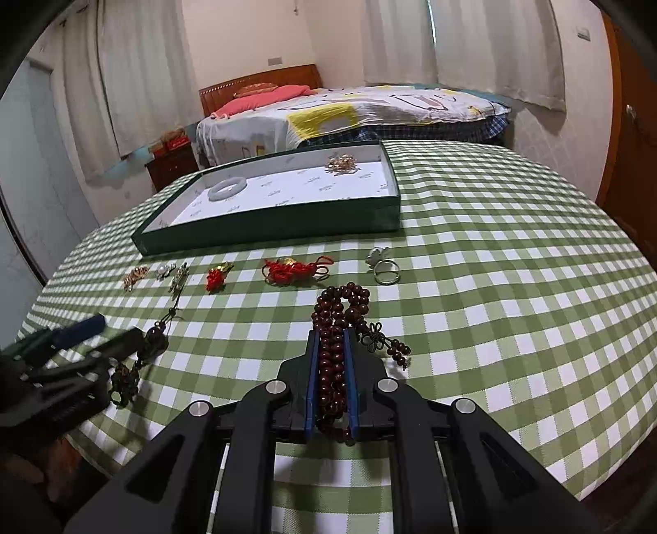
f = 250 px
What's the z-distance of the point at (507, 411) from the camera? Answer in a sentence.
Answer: The depth is 9.4 cm.
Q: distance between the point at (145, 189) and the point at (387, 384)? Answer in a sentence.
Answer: I get 282.6 cm.
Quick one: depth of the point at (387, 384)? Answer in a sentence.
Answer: I'd say 7.2 cm.
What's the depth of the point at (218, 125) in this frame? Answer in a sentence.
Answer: I'd estimate 123.8 cm.
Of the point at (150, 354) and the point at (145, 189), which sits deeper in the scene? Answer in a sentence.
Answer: The point at (145, 189) sits farther back.
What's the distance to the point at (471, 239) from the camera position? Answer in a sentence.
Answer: That's 19.8 cm.
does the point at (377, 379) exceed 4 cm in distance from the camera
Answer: yes
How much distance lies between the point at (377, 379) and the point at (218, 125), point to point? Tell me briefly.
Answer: Looks like 166.9 cm.
